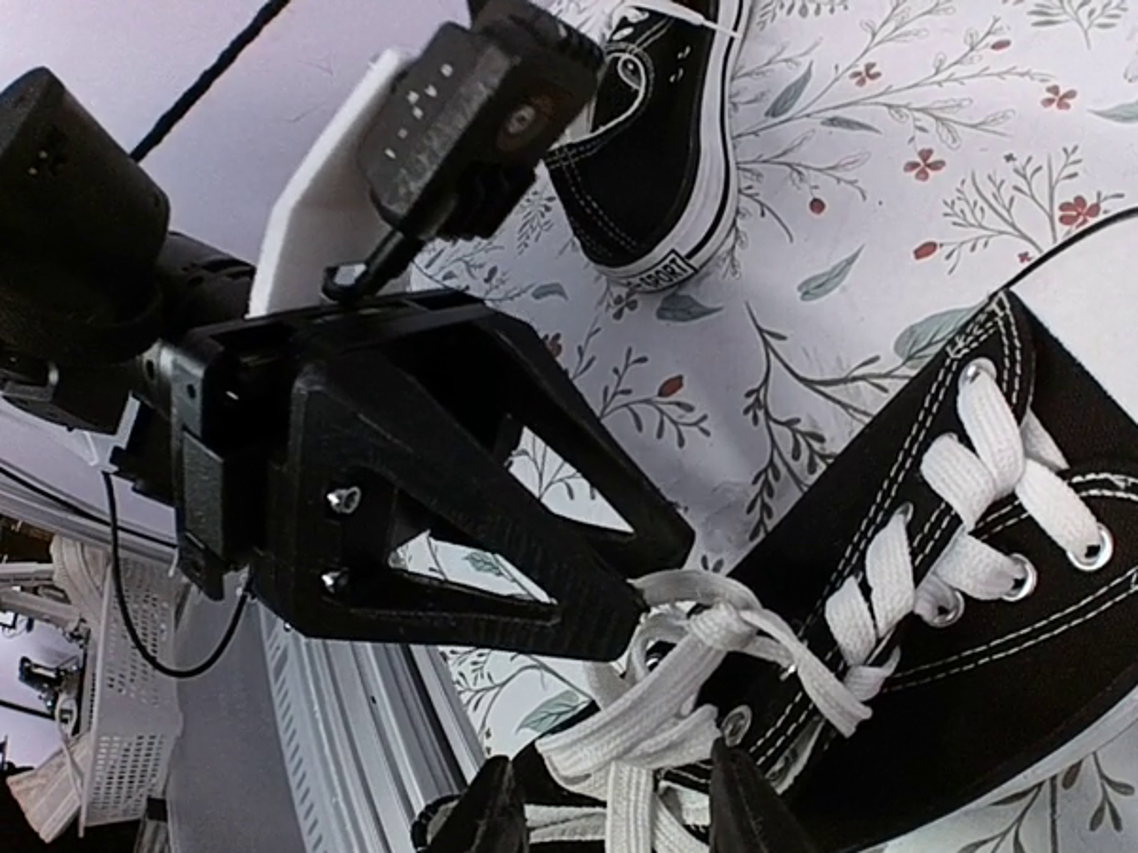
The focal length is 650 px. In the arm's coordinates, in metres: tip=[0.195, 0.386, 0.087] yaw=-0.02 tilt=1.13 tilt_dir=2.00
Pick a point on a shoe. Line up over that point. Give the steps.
Shoe: pixel (980, 594)
Going straight down, the gripper lands at: (694, 777)
Gap right in the image ~ 0.051 m
Gap up in the image ~ 0.026 m
Image right, in the arm's axes = (cos(yaw), sin(yaw)) = (cos(-0.02), sin(-0.02)) = (1.000, -0.020)
Image up, in the arm's axes = (-sin(yaw), cos(yaw)) = (0.020, 1.000)
Move = gap right * image right + gap up * image up = 0.051 * (1.000, -0.020) + 0.026 * (0.020, 1.000) = (0.052, 0.025) m
Target = tip + move = (0.195, 0.386) + (0.052, 0.025) = (0.247, 0.411) m
Length of the move = sqrt(0.052**2 + 0.025**2) = 0.058 m
Lined up before the move (within 0.02 m)? 0.058 >= 0.02, so no
